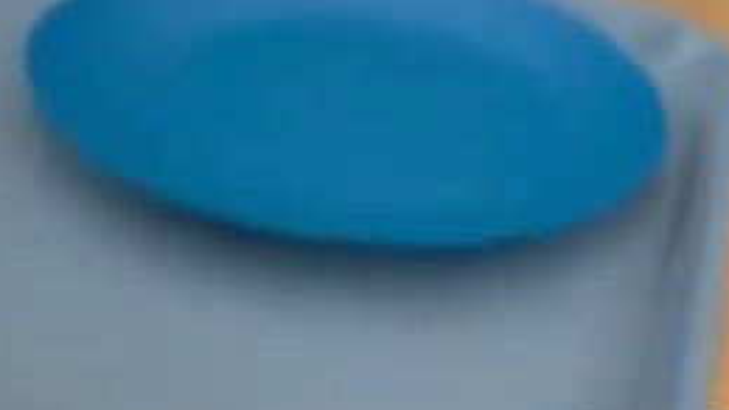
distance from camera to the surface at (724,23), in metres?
0.545 metres
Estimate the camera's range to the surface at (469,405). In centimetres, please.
26.1 centimetres
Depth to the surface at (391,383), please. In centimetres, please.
26.7 centimetres
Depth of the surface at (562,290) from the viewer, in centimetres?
31.1 centimetres
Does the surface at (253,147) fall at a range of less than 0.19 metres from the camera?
no
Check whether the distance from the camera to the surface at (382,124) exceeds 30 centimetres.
yes
